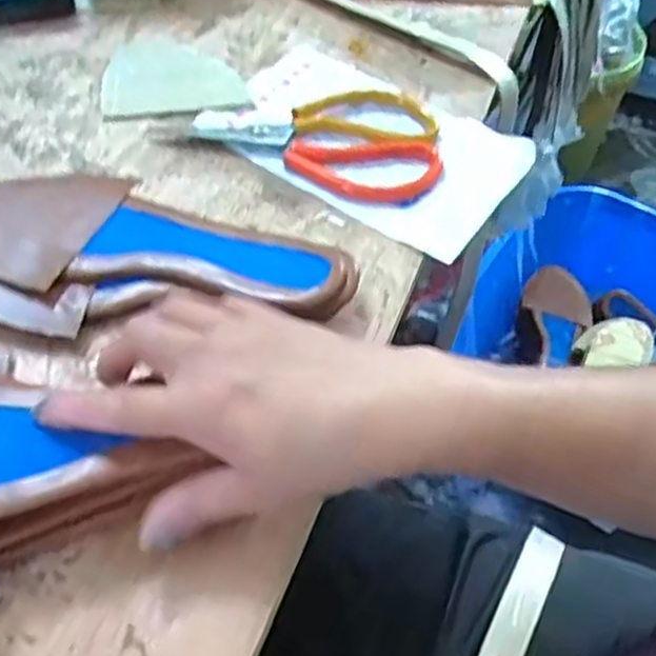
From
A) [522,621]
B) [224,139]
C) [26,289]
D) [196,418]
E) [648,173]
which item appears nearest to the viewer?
[196,418]

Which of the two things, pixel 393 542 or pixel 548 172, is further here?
pixel 548 172

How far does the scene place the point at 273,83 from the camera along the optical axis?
22.61 inches

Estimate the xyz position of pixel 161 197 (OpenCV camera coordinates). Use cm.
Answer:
(-10.7, -8.4, 49.2)

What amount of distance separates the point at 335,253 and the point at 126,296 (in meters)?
0.118

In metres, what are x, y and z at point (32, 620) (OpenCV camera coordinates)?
(-0.127, 0.125, 0.328)

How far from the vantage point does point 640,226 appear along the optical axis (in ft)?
4.125

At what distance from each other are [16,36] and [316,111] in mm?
248

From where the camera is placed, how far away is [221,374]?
0.310 metres

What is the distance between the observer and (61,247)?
434mm

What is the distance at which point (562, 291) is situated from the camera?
1209 millimetres

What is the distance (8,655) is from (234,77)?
0.409 meters

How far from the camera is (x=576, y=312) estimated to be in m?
1.190

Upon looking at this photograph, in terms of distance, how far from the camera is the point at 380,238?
18.73 inches

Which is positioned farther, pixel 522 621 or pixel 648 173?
pixel 648 173

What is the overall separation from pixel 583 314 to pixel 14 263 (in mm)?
959

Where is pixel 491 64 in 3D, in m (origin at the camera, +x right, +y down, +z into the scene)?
(0.126, -0.203, 0.588)

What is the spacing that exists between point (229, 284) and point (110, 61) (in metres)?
0.256

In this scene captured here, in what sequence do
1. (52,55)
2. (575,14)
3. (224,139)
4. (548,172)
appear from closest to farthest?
(224,139) < (52,55) < (575,14) < (548,172)

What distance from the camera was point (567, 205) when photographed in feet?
4.170

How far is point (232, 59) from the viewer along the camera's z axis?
582 millimetres

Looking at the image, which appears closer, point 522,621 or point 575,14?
point 522,621

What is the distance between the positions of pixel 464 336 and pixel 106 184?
86.6cm
